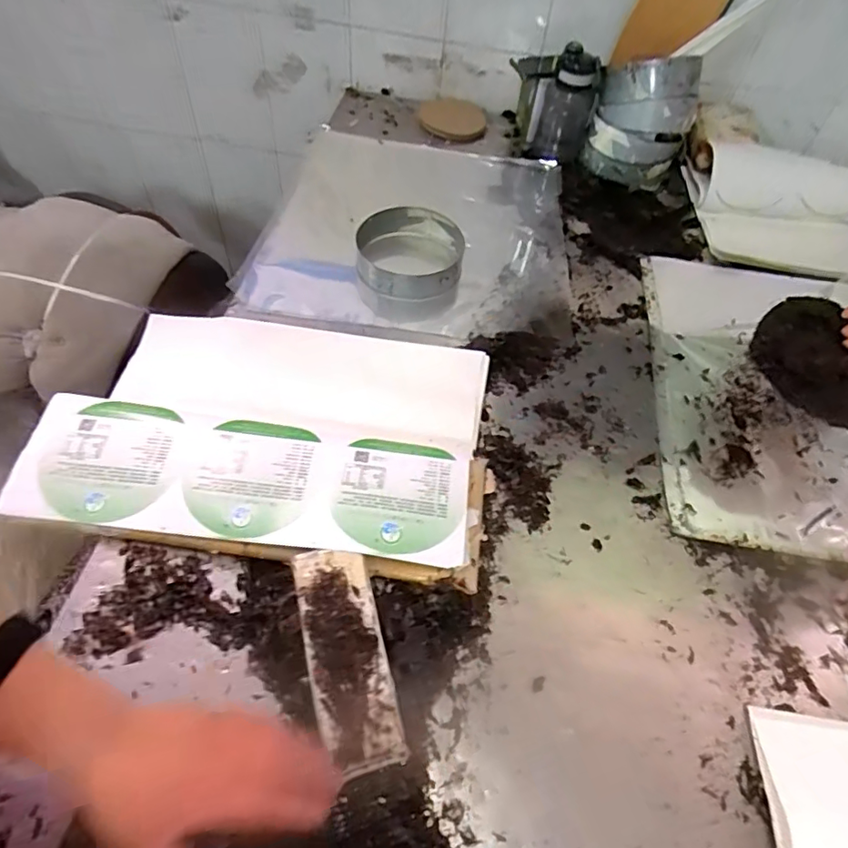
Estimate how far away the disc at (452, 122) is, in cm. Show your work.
Edges: (417, 112), (487, 128)
Actual size ≈ 15.3 cm
Size in the image = √((487 − 417)² + (128 − 112)²) = 72 px
Focal length ≈ 560 px
Depth = focal length × actual size ÷ size in the image = 560 × 15.3 ÷ 72 = 119.0 cm
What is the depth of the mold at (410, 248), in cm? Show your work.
Edges: (355, 246), (465, 246)
Actual size ≈ 17.6 cm
Size in the image = 465 − 355 = 110 px
Depth = focal length × actual size ÷ size in the image = 560 × 17.6 ÷ 110 = 89.6 cm
